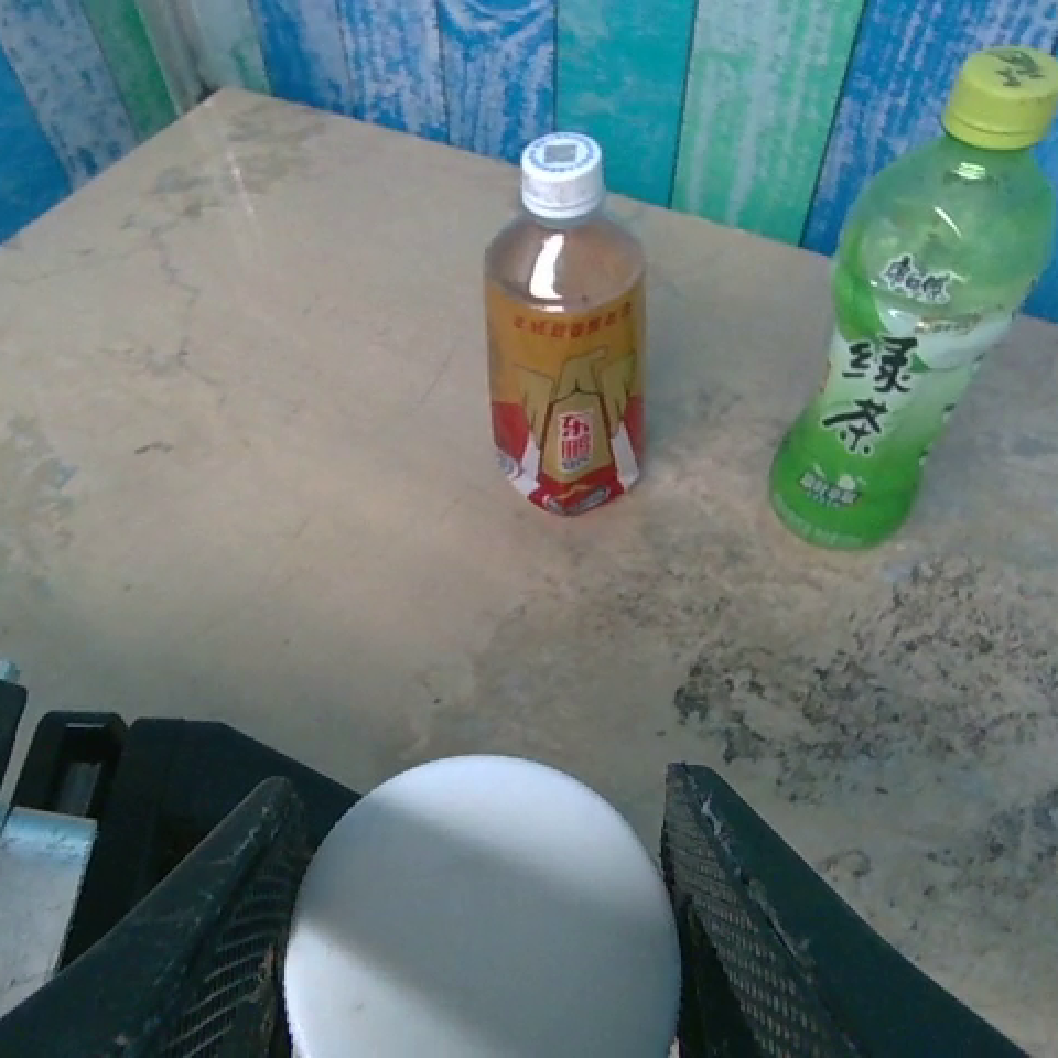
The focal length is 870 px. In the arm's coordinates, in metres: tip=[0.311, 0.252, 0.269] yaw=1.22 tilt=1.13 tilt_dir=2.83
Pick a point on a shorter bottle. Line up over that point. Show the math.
Shorter bottle: at (563, 364)
Spot straight below the gripper: (487, 818)
Error right in the image ≈ 0.018 m
Error up in the image ≈ 0.235 m
Image right, in the arm's axes = (cos(yaw), sin(yaw)) = (cos(1.22), sin(1.22)) = (0.344, 0.939)
Image up, in the arm's axes = (-sin(yaw), cos(yaw)) = (-0.939, 0.344)
Move = error right × image right + error up × image up = 0.018 × (0.344, 0.939) + 0.235 × (-0.939, 0.344) = (-0.214, 0.098) m
Goal = tip + move = (0.311, 0.252) + (-0.214, 0.098) = (0.097, 0.350) m
Distance to move = √((-0.214)² + 0.098²) = 0.235 m
Already lined up (within 0.02 m)? 0.235 ≥ 0.02, so no
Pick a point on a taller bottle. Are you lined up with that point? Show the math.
Taller bottle: at (904, 331)
Spot straight below the gripper: (487, 818)
Error right in the image ≈ 0.139 m
Error up in the image ≈ 0.208 m
Image right, in the arm's axes = (cos(yaw), sin(yaw)) = (cos(1.22), sin(1.22)) = (0.344, 0.939)
Image up, in the arm's axes = (-sin(yaw), cos(yaw)) = (-0.939, 0.344)
Move = error right × image right + error up × image up = 0.139 × (0.344, 0.939) + 0.208 × (-0.939, 0.344) = (-0.147, 0.202) m
Goal = tip + move = (0.311, 0.252) + (-0.147, 0.202) = (0.164, 0.454) m
Distance to move = √((-0.147)² + 0.202²) = 0.250 m
Lined up (within 0.02 m)? 0.250 ≥ 0.02, so no
